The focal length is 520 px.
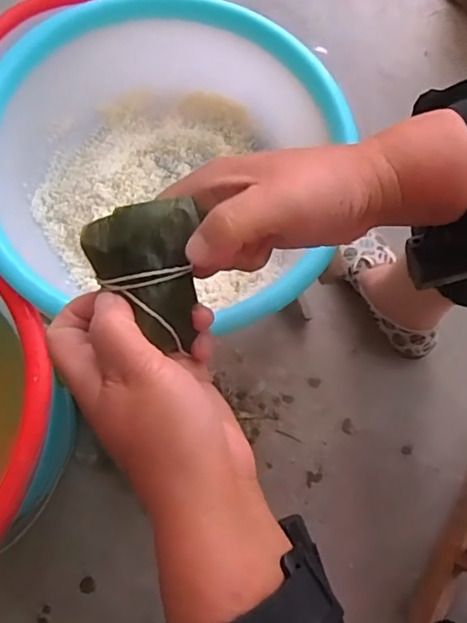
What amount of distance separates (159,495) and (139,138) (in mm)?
463

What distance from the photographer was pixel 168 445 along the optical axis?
0.228m

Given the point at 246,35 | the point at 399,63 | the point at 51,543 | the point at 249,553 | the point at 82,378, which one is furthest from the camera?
the point at 399,63

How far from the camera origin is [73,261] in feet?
1.824

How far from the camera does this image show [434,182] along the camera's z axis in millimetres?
281

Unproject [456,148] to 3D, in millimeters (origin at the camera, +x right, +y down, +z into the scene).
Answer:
(116, -85, 274)

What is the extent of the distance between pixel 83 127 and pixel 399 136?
422 mm

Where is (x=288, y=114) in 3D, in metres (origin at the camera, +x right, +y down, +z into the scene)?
(0.063, -0.230, 0.606)

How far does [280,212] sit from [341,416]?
1.936ft

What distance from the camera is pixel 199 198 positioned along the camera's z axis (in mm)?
275

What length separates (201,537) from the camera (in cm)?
22.2

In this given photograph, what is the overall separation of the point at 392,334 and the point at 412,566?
316mm

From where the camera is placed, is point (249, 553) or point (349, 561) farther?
point (349, 561)

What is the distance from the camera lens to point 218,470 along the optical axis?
0.235 metres

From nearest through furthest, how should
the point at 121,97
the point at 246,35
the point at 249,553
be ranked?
the point at 249,553 < the point at 246,35 < the point at 121,97

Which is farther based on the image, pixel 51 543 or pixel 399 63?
pixel 399 63

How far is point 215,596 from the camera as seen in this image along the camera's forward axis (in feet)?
0.696

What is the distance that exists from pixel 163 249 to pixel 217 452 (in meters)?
0.101

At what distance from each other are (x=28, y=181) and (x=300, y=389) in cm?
47.5

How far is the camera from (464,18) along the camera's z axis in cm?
93.7

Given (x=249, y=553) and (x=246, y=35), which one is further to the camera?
(x=246, y=35)

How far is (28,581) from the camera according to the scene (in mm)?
702

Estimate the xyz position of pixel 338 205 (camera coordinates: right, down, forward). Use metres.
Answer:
(0.052, -0.053, 0.261)
